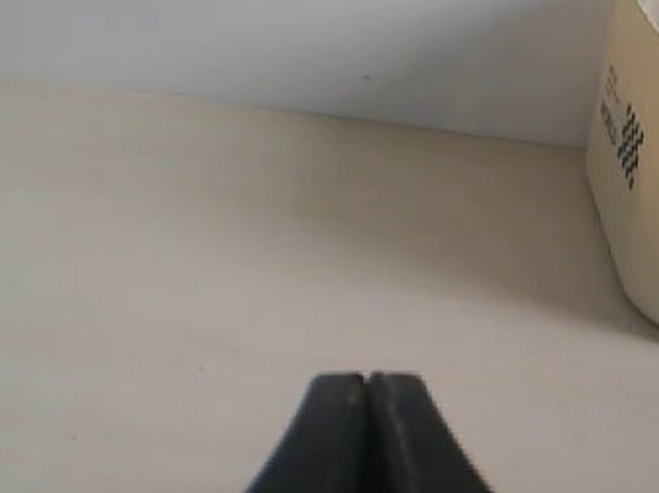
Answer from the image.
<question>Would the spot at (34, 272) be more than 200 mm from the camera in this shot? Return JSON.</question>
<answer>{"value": true}</answer>
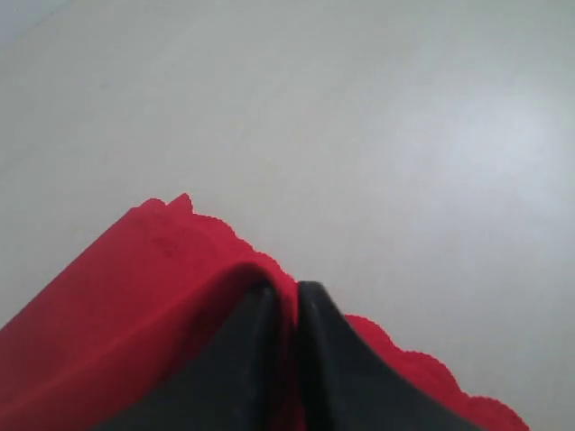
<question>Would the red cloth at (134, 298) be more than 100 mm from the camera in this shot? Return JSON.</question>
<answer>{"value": true}</answer>
